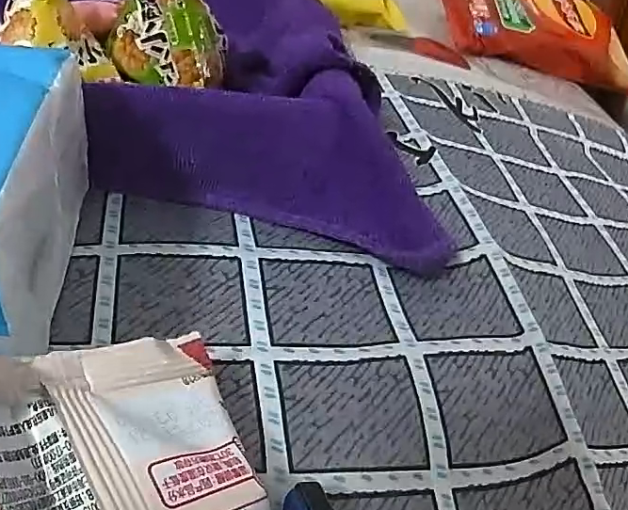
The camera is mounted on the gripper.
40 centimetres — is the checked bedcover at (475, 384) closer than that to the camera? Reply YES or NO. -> YES.
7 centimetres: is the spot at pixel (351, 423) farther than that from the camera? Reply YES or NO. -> YES.
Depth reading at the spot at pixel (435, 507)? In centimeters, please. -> Around 12.8 centimetres.
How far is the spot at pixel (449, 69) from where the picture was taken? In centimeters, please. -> 36.9 centimetres from the camera.
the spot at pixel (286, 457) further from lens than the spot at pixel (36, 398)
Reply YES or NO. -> YES.
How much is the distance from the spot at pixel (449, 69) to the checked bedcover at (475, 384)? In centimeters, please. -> Approximately 26.9 centimetres.
